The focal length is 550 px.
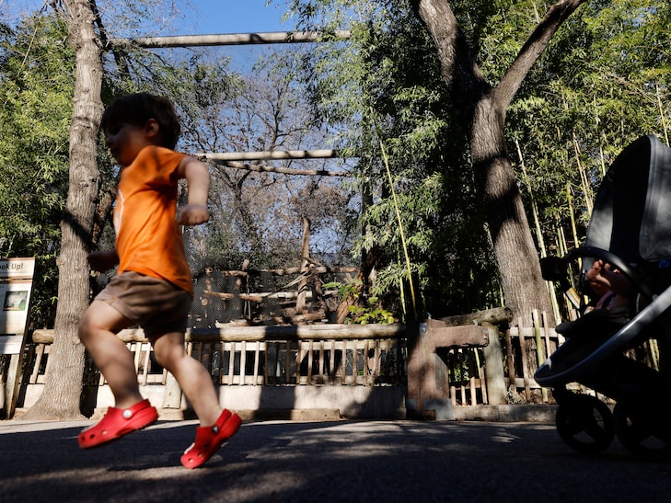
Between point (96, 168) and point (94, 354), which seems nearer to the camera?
point (94, 354)

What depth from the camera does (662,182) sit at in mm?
2478

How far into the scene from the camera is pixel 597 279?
2.66m

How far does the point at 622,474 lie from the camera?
175 cm

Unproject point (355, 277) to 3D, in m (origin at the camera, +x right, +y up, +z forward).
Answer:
(0.43, -0.55, 11.89)

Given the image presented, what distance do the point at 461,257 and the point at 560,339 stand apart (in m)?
3.33

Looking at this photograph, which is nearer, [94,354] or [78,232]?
[94,354]

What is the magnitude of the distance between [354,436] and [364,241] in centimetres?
694

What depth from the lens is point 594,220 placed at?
304 centimetres

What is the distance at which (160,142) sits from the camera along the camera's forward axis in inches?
89.8

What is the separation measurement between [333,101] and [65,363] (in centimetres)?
613

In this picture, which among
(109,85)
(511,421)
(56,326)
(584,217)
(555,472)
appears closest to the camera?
(555,472)

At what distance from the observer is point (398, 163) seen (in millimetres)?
9814

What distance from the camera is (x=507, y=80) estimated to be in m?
7.27

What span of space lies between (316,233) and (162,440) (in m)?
17.3

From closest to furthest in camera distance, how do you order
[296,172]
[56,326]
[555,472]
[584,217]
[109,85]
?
[555,472], [56,326], [584,217], [109,85], [296,172]

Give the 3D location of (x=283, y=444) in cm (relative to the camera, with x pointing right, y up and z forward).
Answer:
(-25, -92, 262)

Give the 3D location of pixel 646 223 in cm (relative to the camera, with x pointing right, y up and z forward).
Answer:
(134, 12, 240)

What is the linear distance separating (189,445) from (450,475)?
4.64ft

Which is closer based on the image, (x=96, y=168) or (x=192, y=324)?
(x=96, y=168)

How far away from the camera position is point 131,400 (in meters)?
1.83

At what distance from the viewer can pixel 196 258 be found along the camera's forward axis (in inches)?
654

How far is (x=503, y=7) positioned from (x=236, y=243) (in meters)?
11.3
